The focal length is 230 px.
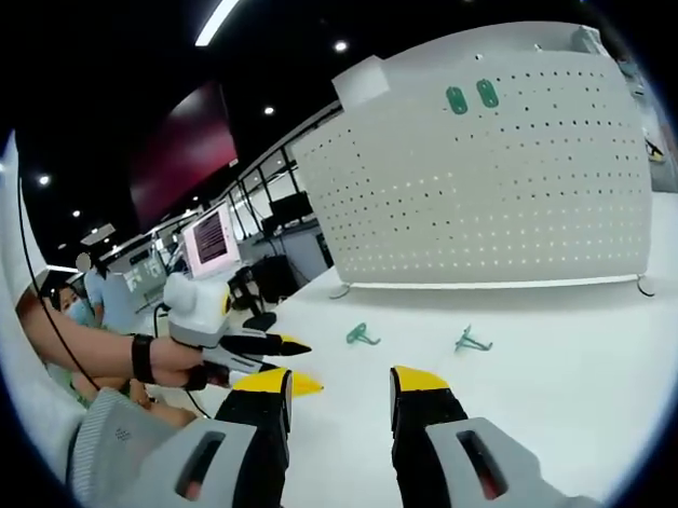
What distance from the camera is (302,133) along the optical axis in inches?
154.75

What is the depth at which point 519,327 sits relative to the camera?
0.740 feet

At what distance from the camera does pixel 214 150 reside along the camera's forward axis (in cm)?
56.0

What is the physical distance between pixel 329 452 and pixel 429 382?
18.2 cm

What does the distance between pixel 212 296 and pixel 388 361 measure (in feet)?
0.775

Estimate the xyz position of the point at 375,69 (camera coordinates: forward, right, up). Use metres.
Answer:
(2.038, 0.423, 2.214)

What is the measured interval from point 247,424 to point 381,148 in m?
0.405

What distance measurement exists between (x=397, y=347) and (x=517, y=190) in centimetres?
29.6

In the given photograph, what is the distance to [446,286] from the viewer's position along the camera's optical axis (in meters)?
0.396

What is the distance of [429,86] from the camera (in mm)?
262

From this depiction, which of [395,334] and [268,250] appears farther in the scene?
[268,250]

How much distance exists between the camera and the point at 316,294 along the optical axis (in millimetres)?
592

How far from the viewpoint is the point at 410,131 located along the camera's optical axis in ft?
1.044

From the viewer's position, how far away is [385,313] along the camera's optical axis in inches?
15.66

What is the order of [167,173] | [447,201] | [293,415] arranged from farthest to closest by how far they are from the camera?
1. [167,173]
2. [447,201]
3. [293,415]

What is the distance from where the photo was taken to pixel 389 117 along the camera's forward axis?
0.327 metres

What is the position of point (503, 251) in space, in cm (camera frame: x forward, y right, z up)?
(30.1, 26.7, 0.6)

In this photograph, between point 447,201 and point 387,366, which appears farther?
point 447,201

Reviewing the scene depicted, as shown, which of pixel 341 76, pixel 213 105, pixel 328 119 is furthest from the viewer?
pixel 328 119

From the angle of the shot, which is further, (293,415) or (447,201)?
(447,201)

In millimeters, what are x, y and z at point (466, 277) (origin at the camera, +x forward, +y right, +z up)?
(363, 230, -41)

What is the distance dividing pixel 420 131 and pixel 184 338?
428 mm

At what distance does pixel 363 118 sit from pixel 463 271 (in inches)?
12.88
